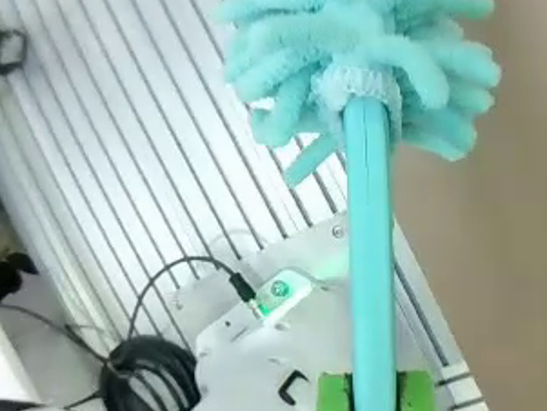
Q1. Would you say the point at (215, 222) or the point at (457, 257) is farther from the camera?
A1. point at (215, 222)

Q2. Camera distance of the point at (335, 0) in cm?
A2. 13.8

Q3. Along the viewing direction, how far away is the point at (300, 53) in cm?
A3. 14.0

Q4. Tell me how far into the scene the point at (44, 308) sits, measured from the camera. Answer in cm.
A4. 80.6

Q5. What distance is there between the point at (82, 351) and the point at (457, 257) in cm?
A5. 54.4

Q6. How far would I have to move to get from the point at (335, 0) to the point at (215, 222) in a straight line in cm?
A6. 52.5

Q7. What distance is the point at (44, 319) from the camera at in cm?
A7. 79.8

